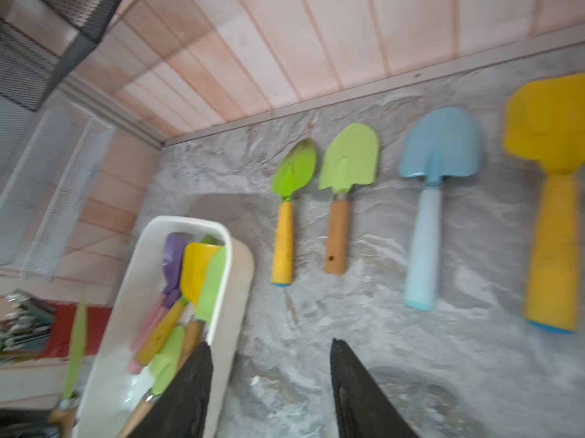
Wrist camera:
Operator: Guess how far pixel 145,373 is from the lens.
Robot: 0.409 m.
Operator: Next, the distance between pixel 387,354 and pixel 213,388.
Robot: 0.195 m.
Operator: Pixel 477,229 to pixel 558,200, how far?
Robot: 0.054 m.
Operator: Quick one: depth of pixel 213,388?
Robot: 0.279 m.
